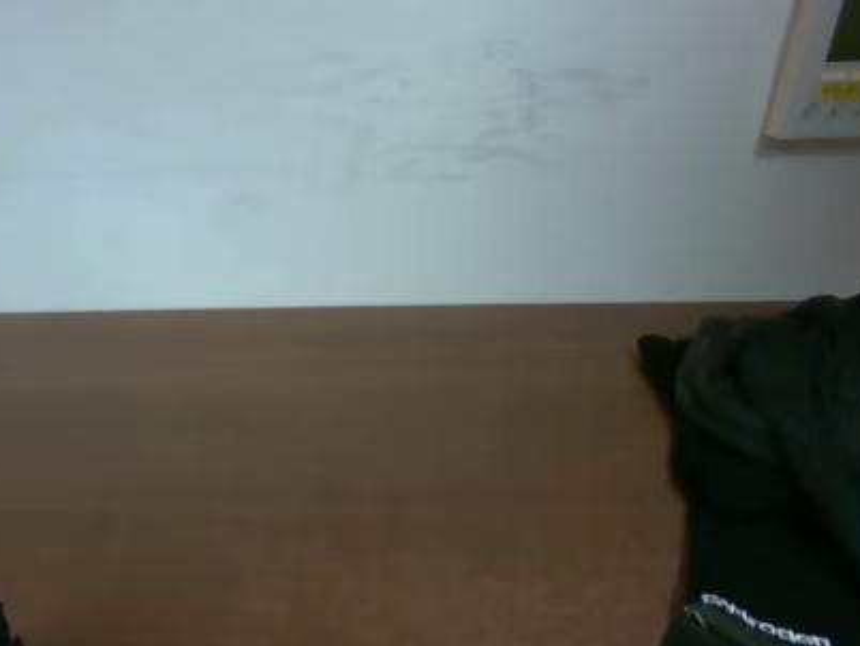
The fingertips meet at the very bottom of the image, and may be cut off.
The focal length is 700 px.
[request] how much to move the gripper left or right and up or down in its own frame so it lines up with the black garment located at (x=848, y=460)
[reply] right by 10.9 in / down by 4.8 in
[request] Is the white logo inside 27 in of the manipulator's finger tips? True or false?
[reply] true
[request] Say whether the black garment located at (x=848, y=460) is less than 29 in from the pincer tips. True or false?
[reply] true
